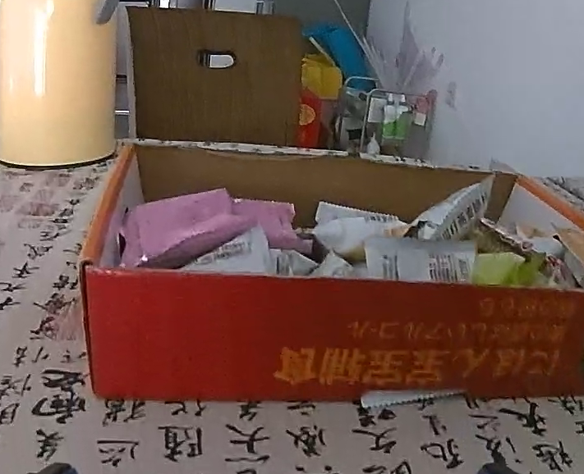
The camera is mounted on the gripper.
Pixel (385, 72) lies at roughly 2.81 metres from the camera.
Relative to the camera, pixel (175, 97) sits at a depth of 1.26 metres.
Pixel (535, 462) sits 0.27 metres from the camera.
